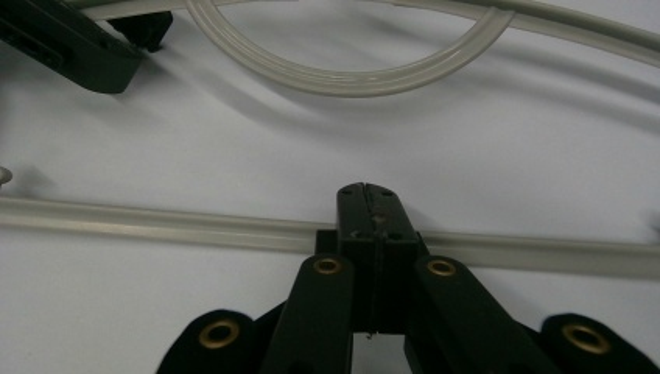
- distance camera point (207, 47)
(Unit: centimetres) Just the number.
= 15.3
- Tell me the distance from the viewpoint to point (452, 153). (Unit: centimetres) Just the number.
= 12.7
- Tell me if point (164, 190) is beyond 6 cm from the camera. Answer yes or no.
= Yes.
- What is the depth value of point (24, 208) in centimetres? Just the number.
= 12.0
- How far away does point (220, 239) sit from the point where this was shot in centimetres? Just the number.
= 11.3
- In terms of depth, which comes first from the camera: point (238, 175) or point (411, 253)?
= point (411, 253)
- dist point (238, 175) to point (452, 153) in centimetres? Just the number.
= 8.0
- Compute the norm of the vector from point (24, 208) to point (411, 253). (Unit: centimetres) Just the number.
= 13.5
